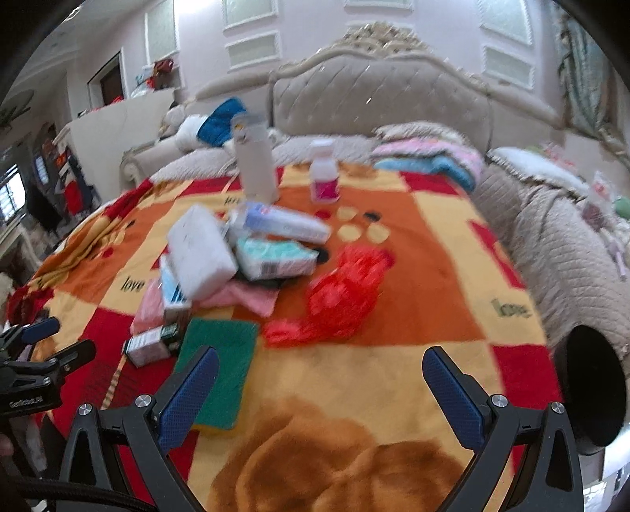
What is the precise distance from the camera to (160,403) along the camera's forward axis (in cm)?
6.2

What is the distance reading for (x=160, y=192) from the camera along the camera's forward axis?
2.075 ft

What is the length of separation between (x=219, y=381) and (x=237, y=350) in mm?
30

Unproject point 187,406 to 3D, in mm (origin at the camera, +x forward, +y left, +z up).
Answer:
(72, 48, -47)

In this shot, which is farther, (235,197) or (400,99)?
(400,99)

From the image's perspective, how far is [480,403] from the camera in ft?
0.199

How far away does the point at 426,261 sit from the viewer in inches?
10.83

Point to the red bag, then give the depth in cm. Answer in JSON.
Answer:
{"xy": [343, 295], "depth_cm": 19.4}

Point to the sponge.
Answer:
(218, 366)

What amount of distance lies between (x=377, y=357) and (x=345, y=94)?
1.553 meters

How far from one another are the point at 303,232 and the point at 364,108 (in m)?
1.378

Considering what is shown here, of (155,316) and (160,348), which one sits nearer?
(160,348)

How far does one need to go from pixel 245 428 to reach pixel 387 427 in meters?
0.107

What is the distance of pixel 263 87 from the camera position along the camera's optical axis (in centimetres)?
133.4

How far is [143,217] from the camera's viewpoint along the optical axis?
0.497 meters

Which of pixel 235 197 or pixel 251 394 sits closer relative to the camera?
pixel 251 394

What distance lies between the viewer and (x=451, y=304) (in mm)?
224

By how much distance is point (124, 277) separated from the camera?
324 millimetres

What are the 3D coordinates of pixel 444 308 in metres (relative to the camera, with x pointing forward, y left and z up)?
(0.222, -0.130, -0.029)
